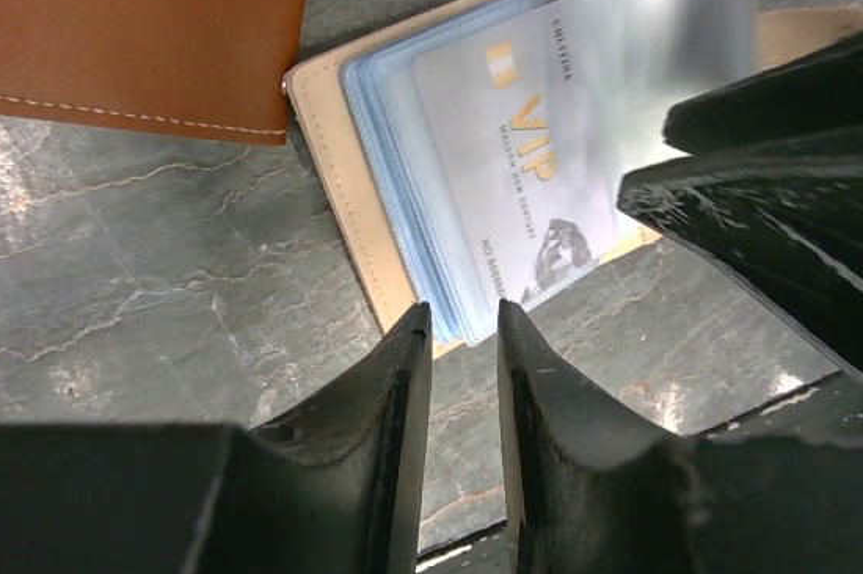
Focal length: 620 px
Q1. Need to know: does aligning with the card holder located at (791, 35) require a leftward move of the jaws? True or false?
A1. False

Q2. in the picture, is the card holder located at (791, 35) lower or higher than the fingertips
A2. Higher

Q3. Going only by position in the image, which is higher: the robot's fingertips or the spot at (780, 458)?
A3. The robot's fingertips

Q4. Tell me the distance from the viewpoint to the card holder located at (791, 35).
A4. 21.9 centimeters

